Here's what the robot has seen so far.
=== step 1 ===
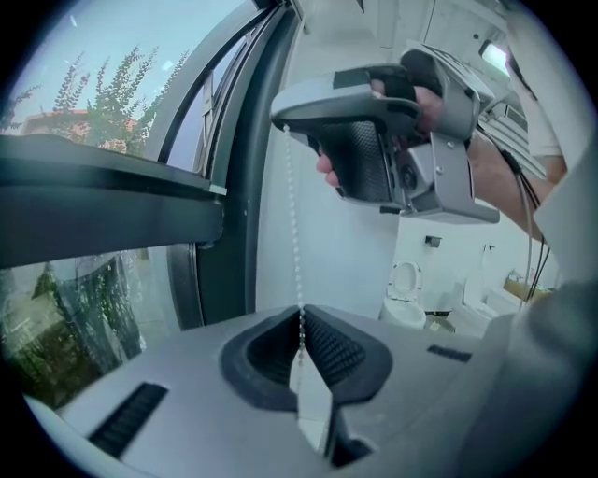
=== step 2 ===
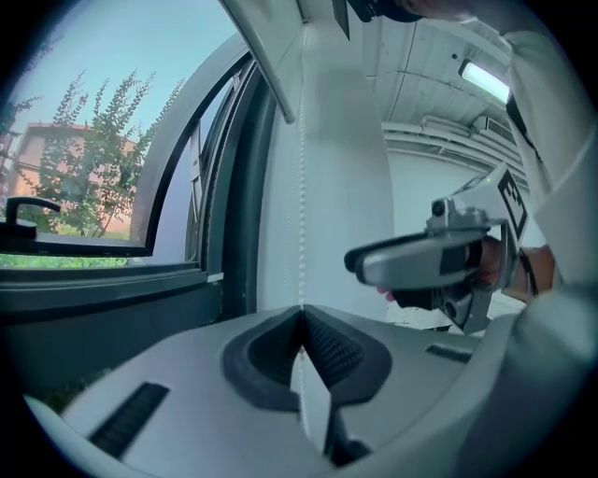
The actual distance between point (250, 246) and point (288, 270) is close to 3.0 inches.
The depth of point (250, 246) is 8.9 inches.
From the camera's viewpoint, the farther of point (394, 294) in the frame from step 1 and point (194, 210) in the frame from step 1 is point (394, 294) in the frame from step 1.
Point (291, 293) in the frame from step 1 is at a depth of 9.7 inches.
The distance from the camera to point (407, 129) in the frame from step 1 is 2.9 inches.
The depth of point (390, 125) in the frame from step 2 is 50.4 inches.
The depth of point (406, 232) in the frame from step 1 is 57.4 inches.
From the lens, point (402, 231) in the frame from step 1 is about 57.9 inches away.
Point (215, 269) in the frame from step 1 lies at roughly 9.6 inches from the camera.
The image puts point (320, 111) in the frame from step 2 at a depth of 9.4 inches.
